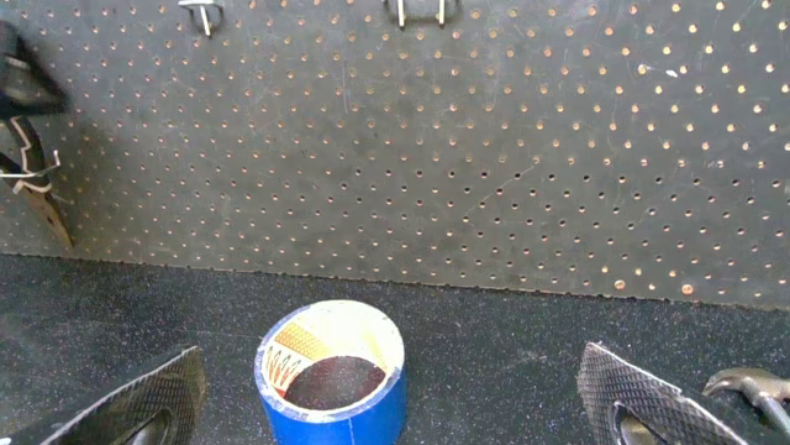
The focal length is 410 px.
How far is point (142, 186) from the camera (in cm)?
37.8
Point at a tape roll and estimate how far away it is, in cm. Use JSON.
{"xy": [338, 329], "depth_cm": 27.9}
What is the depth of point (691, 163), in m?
0.284
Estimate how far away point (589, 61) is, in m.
0.273
